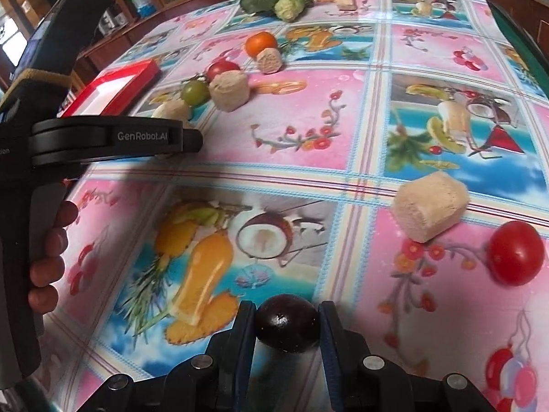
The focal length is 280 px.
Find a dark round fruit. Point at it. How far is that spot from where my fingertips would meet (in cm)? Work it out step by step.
Where the fingertips would meet: pixel (285, 313), depth ~ 12.9 cm
Dark round fruit: pixel (287, 331), depth ~ 10.3 cm
Ahead = object depth - fingertip depth = 10.3 - 12.9 = -2.6 cm
Right of the fingertips ~ 0.1 cm
Down from the fingertips ~ 0.0 cm
Total distance = sqrt(ahead**2 + right**2 + down**2) = sqrt((-2.6)**2 + 0.1**2 + 0.0**2) = 2.6 cm
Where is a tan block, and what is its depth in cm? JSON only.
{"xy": [428, 204], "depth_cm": 11.1}
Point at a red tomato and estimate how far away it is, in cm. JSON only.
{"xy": [515, 258], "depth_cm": 9.4}
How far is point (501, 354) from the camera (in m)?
0.093
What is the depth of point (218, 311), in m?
0.140
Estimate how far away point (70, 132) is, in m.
0.082
